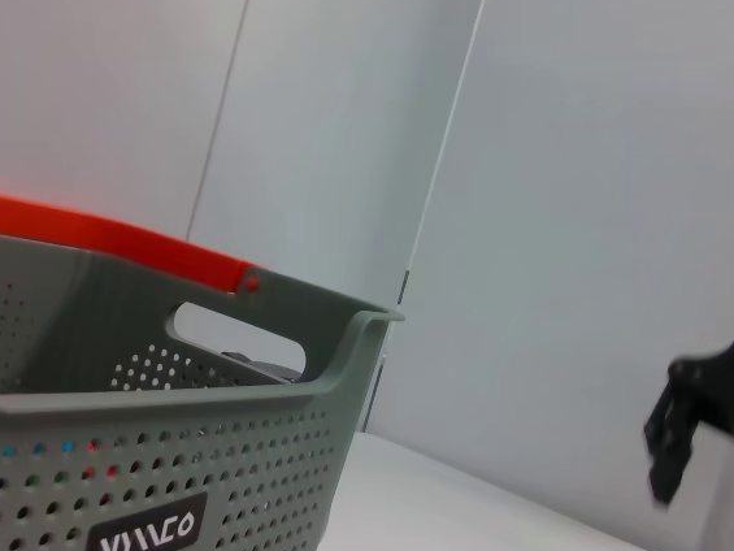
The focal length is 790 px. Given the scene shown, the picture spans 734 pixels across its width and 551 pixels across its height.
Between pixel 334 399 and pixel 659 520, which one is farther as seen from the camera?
pixel 659 520

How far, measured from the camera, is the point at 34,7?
47.7cm

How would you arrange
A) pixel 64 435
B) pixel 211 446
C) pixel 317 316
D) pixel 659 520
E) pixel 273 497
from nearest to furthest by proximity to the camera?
pixel 64 435 → pixel 211 446 → pixel 273 497 → pixel 317 316 → pixel 659 520

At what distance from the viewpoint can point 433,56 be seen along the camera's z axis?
0.889 m

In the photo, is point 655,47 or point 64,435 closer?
point 64,435

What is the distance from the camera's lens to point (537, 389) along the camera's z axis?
0.902 meters

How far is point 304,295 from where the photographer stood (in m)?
0.485

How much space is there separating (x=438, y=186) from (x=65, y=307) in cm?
53.9

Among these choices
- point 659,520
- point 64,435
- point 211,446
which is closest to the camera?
point 64,435

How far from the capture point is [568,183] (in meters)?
0.906

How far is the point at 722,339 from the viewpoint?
83.0cm

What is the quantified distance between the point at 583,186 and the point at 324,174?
0.316m

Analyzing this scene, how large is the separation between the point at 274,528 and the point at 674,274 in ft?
2.040

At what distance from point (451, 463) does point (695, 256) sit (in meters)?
0.360

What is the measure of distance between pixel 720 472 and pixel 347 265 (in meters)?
0.443

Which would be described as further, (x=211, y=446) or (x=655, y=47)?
(x=655, y=47)

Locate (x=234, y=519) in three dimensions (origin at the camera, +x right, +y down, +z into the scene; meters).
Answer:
(-0.056, 0.103, 0.337)

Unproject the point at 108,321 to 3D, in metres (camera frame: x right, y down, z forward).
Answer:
(-0.174, 0.031, 0.537)

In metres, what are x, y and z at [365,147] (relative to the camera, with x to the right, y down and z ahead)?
(-0.001, -0.133, 0.819)

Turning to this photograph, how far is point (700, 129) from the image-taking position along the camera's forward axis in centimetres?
85.5

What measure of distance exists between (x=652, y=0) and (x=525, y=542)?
23.52 inches

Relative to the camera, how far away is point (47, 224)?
51.3cm

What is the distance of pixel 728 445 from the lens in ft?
2.695
